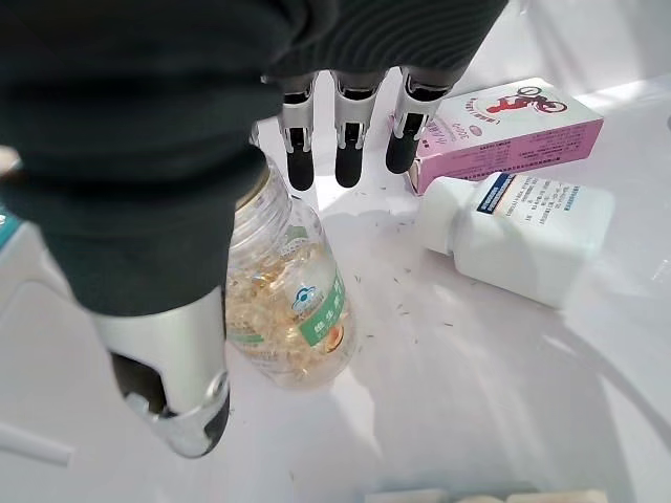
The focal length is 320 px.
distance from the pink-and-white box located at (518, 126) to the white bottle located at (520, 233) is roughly 106 millimetres
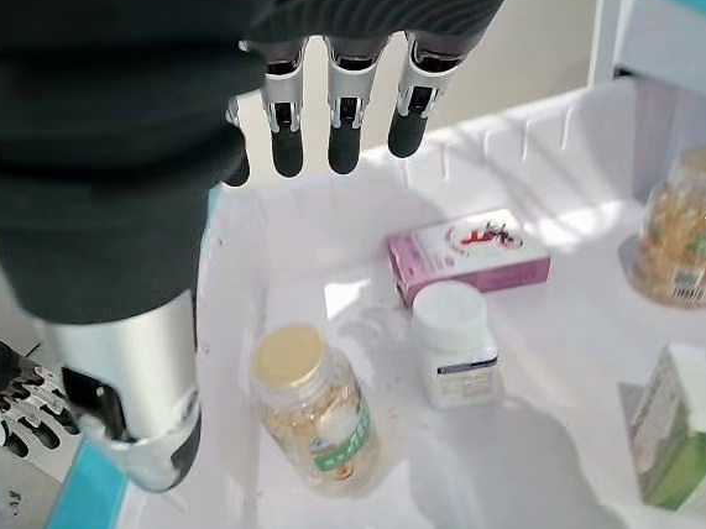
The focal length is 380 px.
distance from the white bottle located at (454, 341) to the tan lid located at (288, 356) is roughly 85 millimetres
